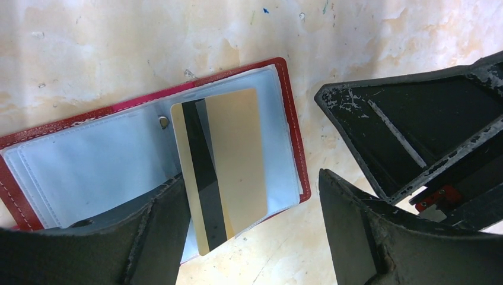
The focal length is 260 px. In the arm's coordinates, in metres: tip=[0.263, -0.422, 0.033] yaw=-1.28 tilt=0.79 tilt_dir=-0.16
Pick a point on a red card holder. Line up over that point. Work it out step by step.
Red card holder: at (290, 127)
Going straight down, the gripper lands at: (252, 173)
Gap right in the picture: about 0.035 m
Gap up in the picture: about 0.024 m
Picture right, in the arm's axes = (cos(yaw), sin(yaw)) = (cos(-1.28), sin(-1.28)) = (0.287, -0.958)
Picture up, in the arm's axes = (-sin(yaw), cos(yaw)) = (0.958, 0.287)
Move = gap right * picture right + gap up * picture up = 0.035 * (0.287, -0.958) + 0.024 * (0.958, 0.287) = (0.033, -0.027) m
Target = tip + move = (0.263, -0.422) + (0.033, -0.027) = (0.296, -0.449) m
Length of the move = sqrt(0.033^2 + (-0.027)^2) = 0.043 m
Lined up before moving (within 0.02 m)? 0.043 >= 0.02, so no
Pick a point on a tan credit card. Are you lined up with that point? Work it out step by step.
Tan credit card: at (234, 155)
Going straight down, the gripper lands at: (252, 173)
Gap right in the picture: about -0.013 m
Gap up in the picture: about 0.012 m
Picture right, in the arm's axes = (cos(yaw), sin(yaw)) = (cos(-1.28), sin(-1.28)) = (0.287, -0.958)
Picture up, in the arm's axes = (-sin(yaw), cos(yaw)) = (0.958, 0.287)
Move = gap right * picture right + gap up * picture up = -0.013 * (0.287, -0.958) + 0.012 * (0.958, 0.287) = (0.008, 0.016) m
Target = tip + move = (0.263, -0.422) + (0.008, 0.016) = (0.271, -0.406) m
Length of the move = sqrt(0.008^2 + 0.016^2) = 0.018 m
Lined up (within 0.02 m)? 0.018 < 0.02, so yes
